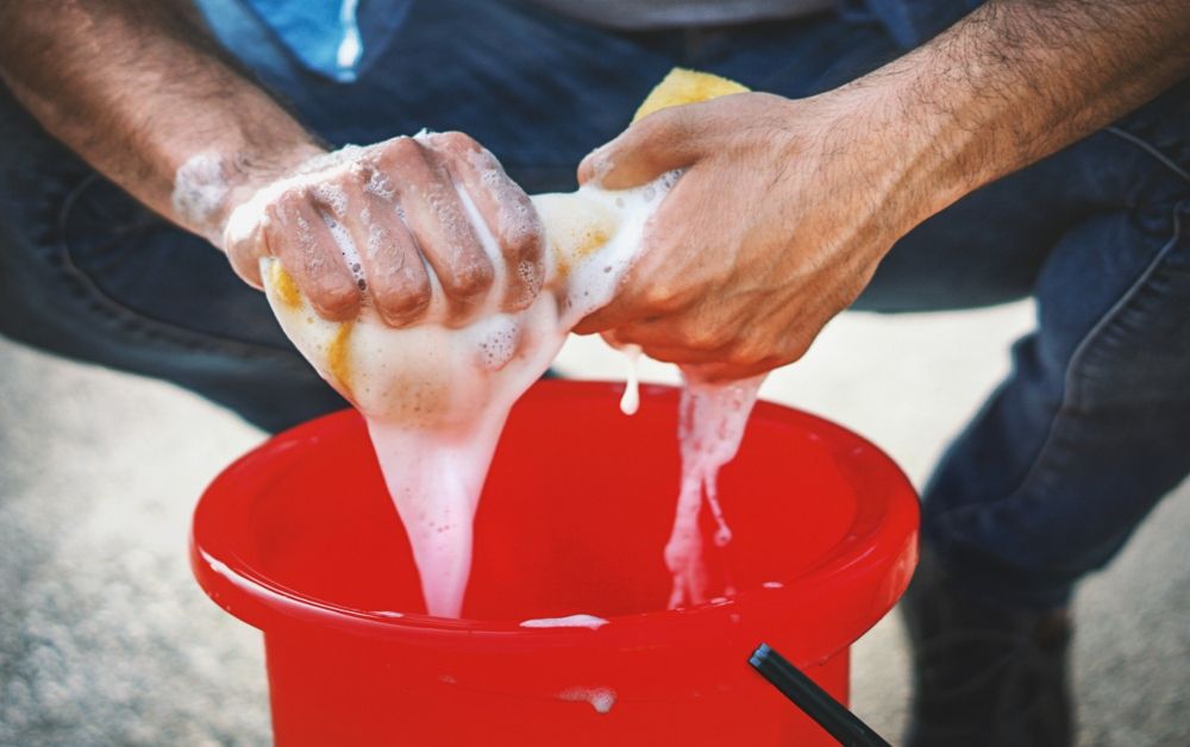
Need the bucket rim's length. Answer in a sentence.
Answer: Taking its longest dimension, the bucket rim measures about 27.8 cm.
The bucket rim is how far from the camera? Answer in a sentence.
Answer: The camera sees the bucket rim at a depth of 67.7 cm.
